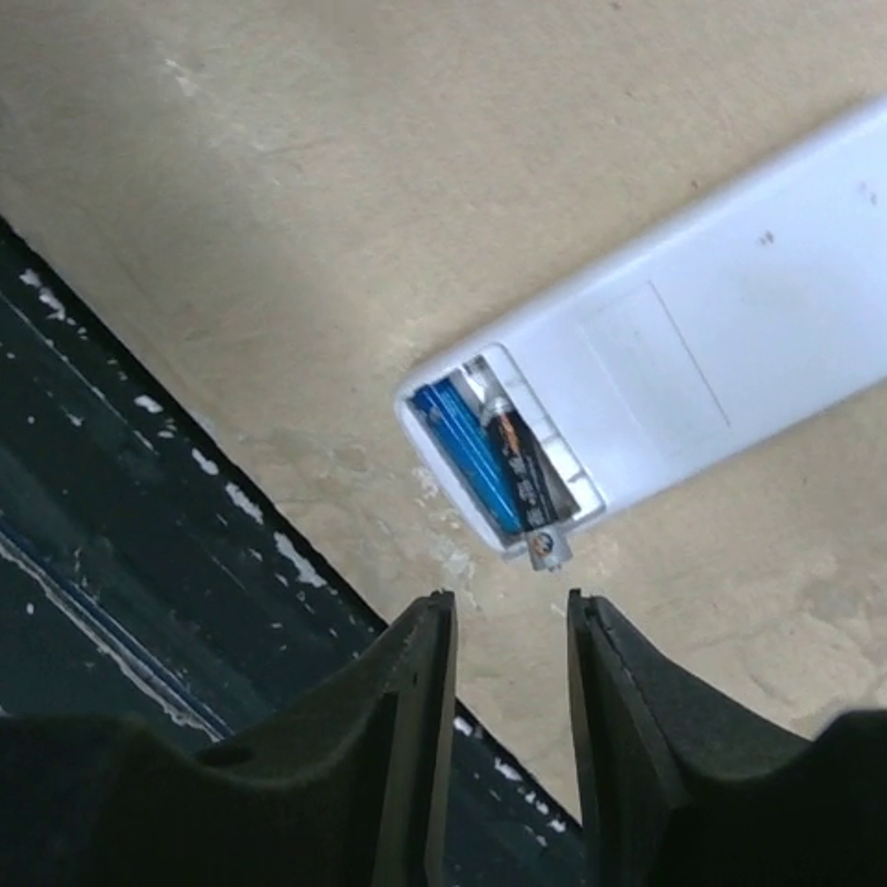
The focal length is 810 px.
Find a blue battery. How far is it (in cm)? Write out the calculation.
Position in the image: (440, 405)
Opposite edges: (428, 387), (522, 525)
Apparent size = √((522 − 428)² + (525 − 387)²) = 167 px
True size ≈ 4.1 cm
Distance = focal length × true size ÷ apparent size = 810 × 4.1 ÷ 167 = 19.9 cm
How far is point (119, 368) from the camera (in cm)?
20.5
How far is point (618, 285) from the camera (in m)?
0.17
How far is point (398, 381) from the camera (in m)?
0.20
